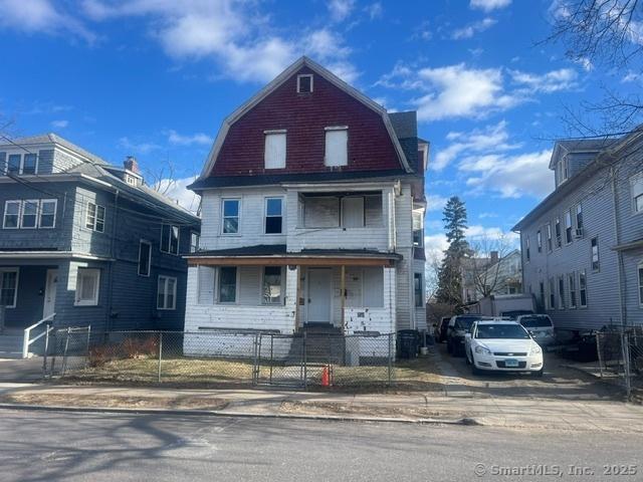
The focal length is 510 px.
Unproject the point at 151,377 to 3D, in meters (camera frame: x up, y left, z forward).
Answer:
(-3.64, 4.55, 13.62)

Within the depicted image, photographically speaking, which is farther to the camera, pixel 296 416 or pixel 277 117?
pixel 277 117

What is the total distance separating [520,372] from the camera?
13867mm

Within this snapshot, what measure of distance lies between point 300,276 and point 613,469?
561 inches

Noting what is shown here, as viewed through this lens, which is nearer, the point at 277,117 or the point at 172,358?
the point at 172,358

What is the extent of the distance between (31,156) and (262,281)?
12.1m

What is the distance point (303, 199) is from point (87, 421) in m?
12.5

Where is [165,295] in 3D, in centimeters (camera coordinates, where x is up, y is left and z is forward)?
(-302, 863, 2812)

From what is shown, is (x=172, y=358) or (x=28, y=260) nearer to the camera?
(x=172, y=358)

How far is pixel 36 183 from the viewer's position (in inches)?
843

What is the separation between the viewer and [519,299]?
28266mm

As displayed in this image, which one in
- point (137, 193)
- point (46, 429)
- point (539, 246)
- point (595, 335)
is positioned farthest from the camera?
point (539, 246)

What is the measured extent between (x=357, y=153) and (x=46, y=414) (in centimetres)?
1465

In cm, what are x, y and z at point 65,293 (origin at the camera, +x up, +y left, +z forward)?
(-209, 1014, 2019)

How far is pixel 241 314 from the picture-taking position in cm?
1866

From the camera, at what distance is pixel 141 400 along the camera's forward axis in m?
11.1

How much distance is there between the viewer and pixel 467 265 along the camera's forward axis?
55.5 m

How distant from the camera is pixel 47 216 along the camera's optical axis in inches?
843

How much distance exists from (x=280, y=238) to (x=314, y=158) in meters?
3.67

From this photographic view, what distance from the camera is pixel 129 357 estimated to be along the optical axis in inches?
659

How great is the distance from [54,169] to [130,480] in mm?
20113

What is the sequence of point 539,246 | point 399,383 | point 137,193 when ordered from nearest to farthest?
1. point 399,383
2. point 137,193
3. point 539,246

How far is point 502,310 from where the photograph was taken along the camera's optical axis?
2783 centimetres
